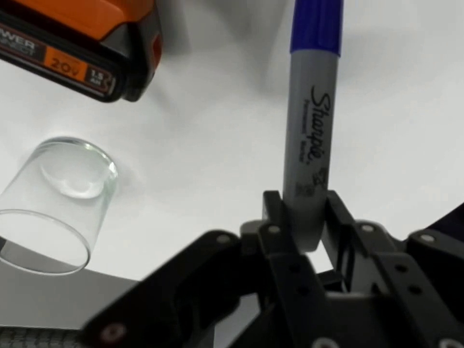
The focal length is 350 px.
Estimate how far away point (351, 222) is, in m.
0.133
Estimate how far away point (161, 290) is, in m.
0.095
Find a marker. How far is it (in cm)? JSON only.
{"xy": [318, 13], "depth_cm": 13.4}
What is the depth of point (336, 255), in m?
0.141
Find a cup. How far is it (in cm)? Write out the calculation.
Location: (39, 227)
Edge pixels: (14, 177), (96, 239)
Span in pixels = √((96 - 14)² + (239 - 177)²) = 103 px
Actual span ≈ 8.1 cm
Depth = focal length × actual span / span in pixels = 350 × 8.1 / 103 = 27.5 cm
